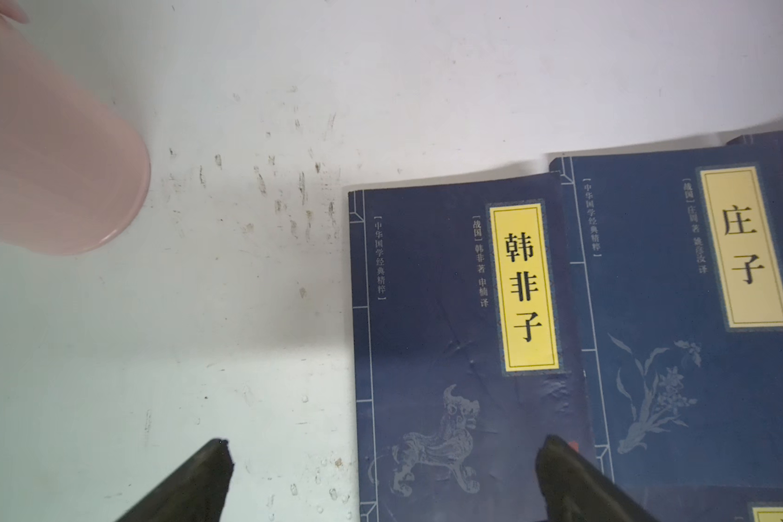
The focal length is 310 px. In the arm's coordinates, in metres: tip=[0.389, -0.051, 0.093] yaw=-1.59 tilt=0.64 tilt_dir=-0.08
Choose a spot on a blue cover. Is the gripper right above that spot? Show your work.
Blue cover: pixel (714, 400)
Spot straight below the gripper: (380, 399)
Gap right in the image ≈ 0.187 m
Gap up in the image ≈ -0.001 m
Image right, in the arm's axes = (cos(yaw), sin(yaw)) = (cos(-1.59), sin(-1.59)) = (-0.019, -1.000)
Image up, in the arm's axes = (-sin(yaw), cos(yaw)) = (1.000, -0.019)
Move = gap right · image right + gap up · image up = 0.187 · (-0.019, -1.000) + (-0.001) · (1.000, -0.019) = (-0.005, -0.187) m
Goal = tip + move = (0.389, -0.051) + (-0.005, -0.187) = (0.384, -0.238) m
Length of the move = √((-0.005)² + (-0.187)²) = 0.187 m
Lined up (within 0.02 m)? 0.187 ≥ 0.02, so no
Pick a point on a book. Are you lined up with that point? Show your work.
Book: pixel (469, 365)
Spot straight below the gripper: (380, 399)
Gap right in the image ≈ 0.050 m
Gap up in the image ≈ 0.017 m
Image right, in the arm's axes = (cos(yaw), sin(yaw)) = (cos(-1.59), sin(-1.59)) = (-0.019, -1.000)
Image up, in the arm's axes = (-sin(yaw), cos(yaw)) = (1.000, -0.019)
Move = gap right · image right + gap up · image up = 0.050 · (-0.019, -1.000) + 0.017 · (1.000, -0.019) = (0.016, -0.050) m
Goal = tip + move = (0.389, -0.051) + (0.016, -0.050) = (0.405, -0.101) m
Length of the move = √(0.016² + (-0.050)²) = 0.052 m
Lined up (within 0.02 m)? 0.052 ≥ 0.02, so no
